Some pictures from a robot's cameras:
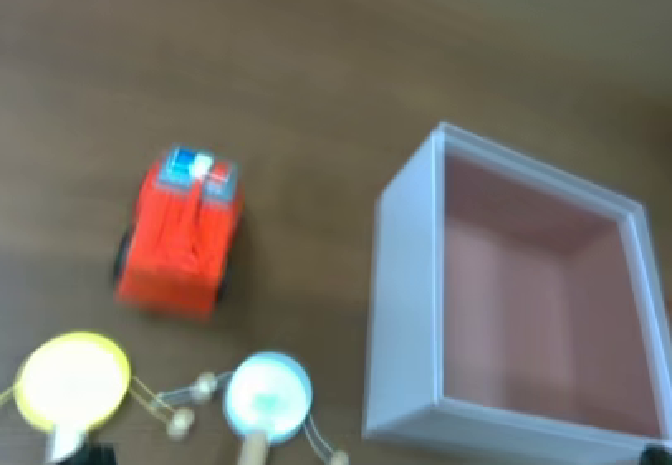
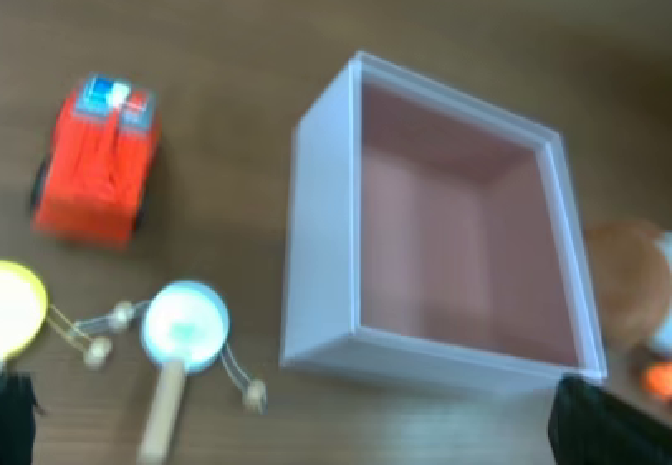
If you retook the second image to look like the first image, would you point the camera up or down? Up
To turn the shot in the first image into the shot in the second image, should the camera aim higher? No
